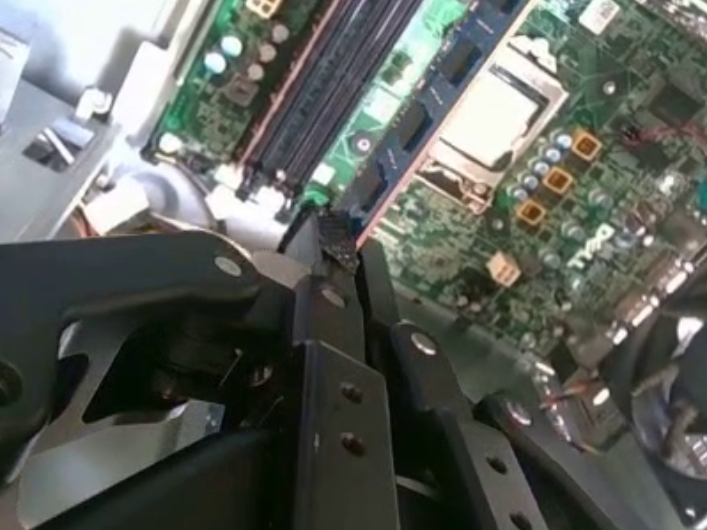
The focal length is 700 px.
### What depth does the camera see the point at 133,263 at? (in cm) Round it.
10

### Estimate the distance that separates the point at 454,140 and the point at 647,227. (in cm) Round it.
11

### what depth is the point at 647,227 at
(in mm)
340

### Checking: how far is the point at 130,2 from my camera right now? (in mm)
293

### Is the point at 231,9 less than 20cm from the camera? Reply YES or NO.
NO.

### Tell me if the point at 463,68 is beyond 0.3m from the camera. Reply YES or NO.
NO.

